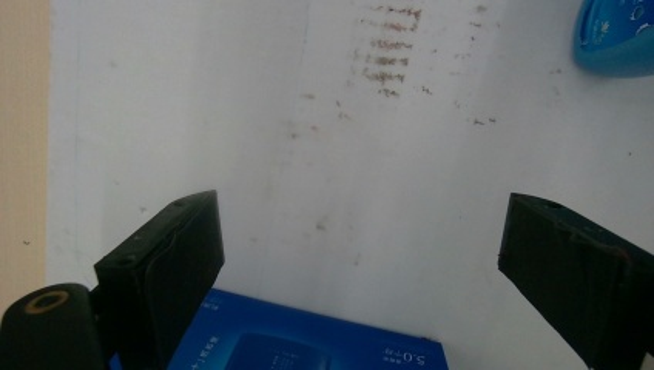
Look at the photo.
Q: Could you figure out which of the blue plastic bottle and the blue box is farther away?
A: blue box
